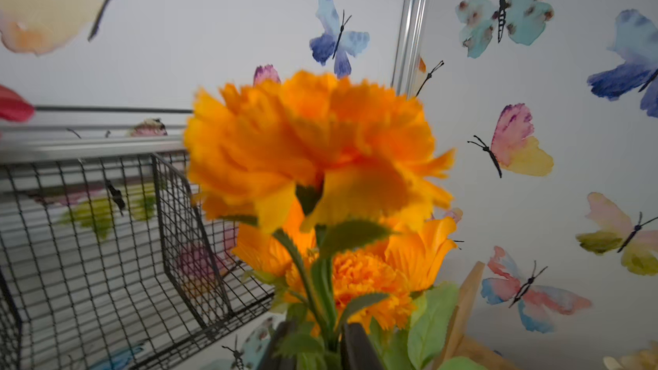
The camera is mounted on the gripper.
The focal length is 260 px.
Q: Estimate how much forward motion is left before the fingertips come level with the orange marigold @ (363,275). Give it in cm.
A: 5.7 centimetres.
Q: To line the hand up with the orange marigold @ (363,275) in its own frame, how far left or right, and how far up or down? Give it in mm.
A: 27 millimetres to the right and 30 millimetres down.
